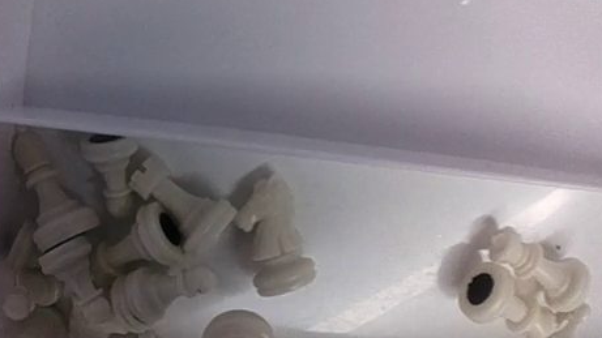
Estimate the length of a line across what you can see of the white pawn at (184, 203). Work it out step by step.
True span ≈ 2.8 cm
Edge pixels: (143, 163), (219, 238)
Span in pixels = √((219 - 143)² + (238 - 163)²) = 107 px
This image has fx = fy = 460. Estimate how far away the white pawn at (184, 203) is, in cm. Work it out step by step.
Distance from the camera = focal length × true span / span in pixels = 460 × 2.8 / 107 = 12.0 cm
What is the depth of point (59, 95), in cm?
12.8
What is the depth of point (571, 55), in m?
0.126
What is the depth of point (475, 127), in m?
0.129
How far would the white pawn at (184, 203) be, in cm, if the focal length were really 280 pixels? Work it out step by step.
Distance from the camera = focal length × true span / span in pixels = 280 × 2.8 / 107 = 7.3 cm
